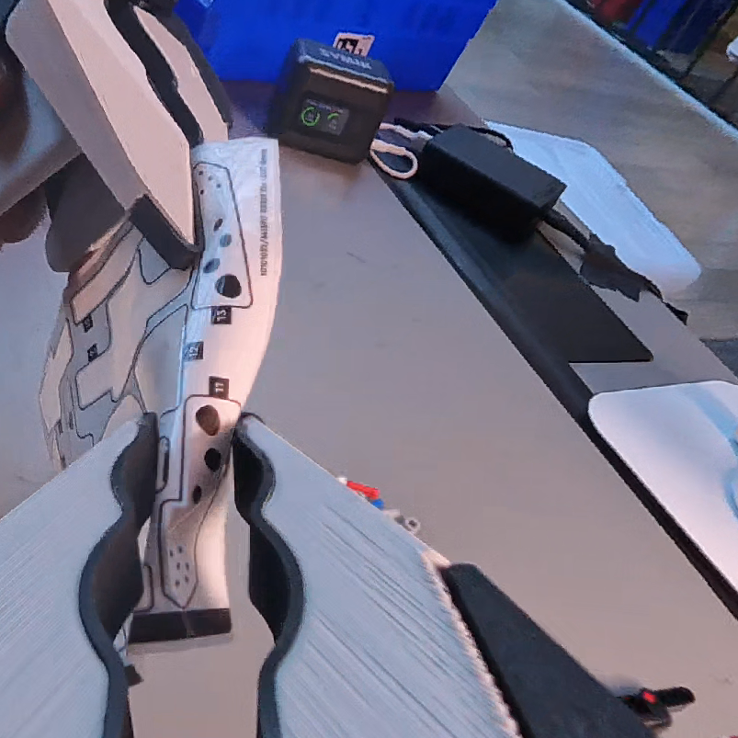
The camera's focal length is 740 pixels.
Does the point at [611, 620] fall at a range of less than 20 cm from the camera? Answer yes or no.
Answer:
No.
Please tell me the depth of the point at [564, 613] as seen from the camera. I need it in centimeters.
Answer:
34.0 cm.
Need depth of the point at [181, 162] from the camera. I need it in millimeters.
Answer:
157 mm.
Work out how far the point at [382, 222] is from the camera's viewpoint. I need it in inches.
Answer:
21.8 in.
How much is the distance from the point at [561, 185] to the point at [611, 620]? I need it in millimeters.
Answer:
393 mm.
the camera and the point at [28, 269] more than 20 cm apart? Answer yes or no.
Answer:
Yes.
